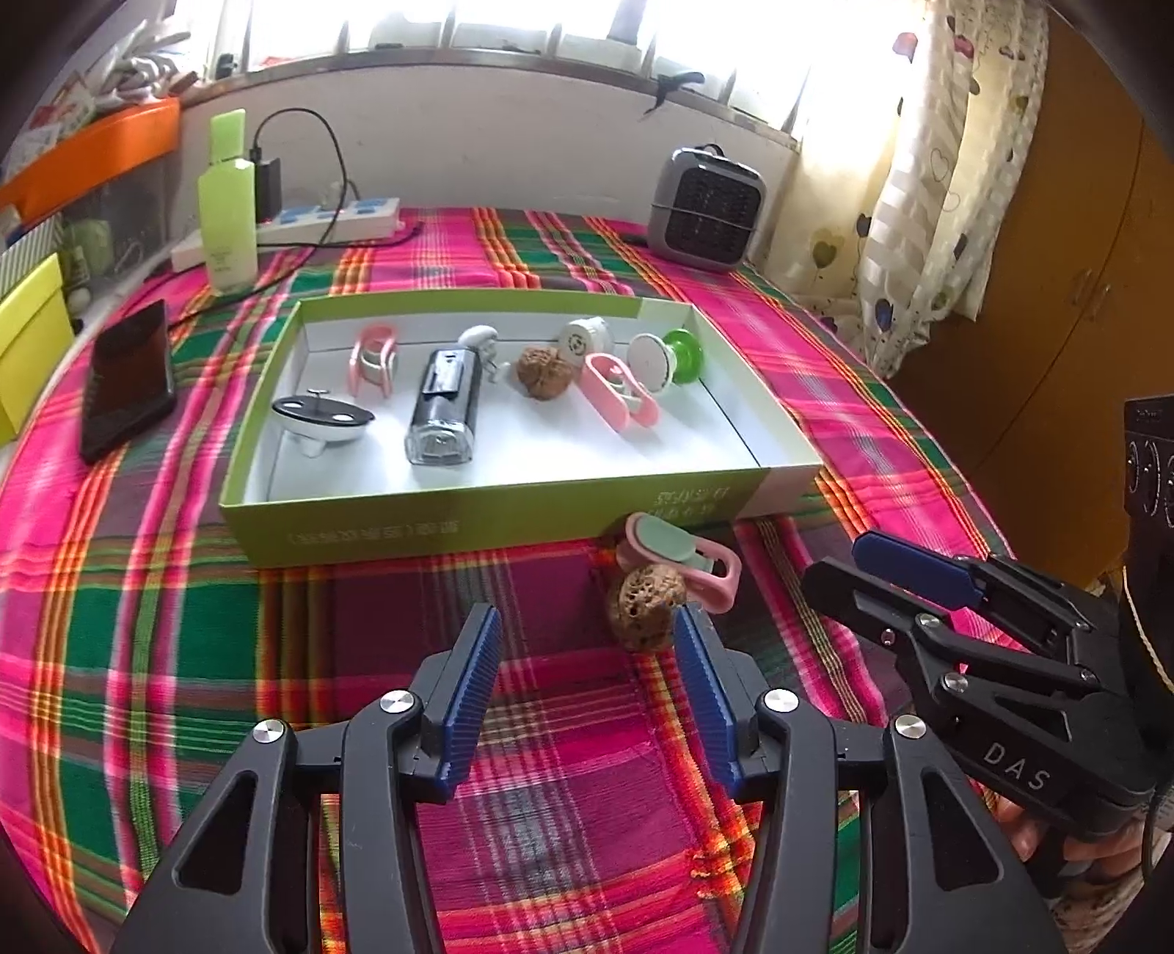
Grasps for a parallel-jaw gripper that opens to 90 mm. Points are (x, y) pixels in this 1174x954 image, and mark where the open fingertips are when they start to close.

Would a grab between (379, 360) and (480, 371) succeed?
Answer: No

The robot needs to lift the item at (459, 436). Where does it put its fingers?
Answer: [[401, 398], [498, 405]]

